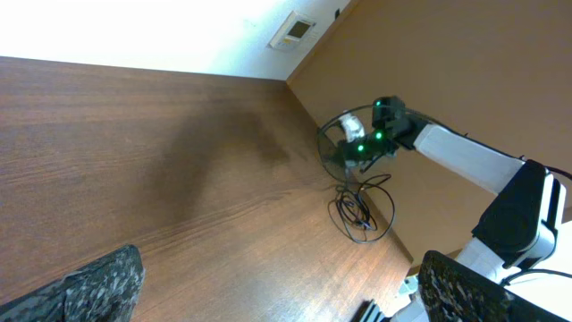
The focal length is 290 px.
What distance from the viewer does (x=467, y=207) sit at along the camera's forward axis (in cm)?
86.4

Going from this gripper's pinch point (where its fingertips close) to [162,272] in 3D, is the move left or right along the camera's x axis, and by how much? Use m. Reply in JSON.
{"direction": "left", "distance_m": 0.193}

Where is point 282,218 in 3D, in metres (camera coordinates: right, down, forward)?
(-0.009, 0.136, 0.690)

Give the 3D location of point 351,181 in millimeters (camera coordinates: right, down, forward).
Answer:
(228, 69, 1019)

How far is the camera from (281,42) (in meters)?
0.897

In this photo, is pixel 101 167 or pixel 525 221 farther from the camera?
pixel 101 167

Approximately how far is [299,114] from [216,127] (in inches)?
16.31

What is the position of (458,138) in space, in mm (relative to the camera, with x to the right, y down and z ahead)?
(295, -40, 495)

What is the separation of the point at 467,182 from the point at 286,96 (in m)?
0.658

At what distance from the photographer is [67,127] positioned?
488mm

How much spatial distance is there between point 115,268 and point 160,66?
73.7 centimetres

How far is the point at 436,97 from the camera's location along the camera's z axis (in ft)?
2.831

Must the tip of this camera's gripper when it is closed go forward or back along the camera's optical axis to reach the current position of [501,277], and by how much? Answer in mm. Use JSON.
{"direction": "forward", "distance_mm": 302}

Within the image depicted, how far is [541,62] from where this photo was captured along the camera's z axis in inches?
28.06

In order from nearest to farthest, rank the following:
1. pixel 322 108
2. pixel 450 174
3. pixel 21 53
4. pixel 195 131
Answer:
pixel 21 53 < pixel 195 131 < pixel 450 174 < pixel 322 108

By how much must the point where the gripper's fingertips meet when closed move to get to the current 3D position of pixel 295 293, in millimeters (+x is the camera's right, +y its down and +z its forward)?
(19, 234, 491)

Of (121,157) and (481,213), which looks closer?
(121,157)

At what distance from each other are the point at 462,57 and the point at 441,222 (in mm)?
496

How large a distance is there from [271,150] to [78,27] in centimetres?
49.8

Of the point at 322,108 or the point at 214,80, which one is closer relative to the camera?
the point at 214,80

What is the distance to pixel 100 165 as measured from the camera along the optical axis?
487 millimetres

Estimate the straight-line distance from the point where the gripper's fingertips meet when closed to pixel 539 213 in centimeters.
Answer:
41.9

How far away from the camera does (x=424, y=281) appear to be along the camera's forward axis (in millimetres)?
95

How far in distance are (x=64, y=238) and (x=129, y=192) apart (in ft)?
0.378

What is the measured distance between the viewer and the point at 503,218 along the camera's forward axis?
0.389m

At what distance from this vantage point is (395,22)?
89.7cm

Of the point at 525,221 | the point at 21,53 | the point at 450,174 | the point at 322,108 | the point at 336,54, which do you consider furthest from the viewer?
the point at 322,108
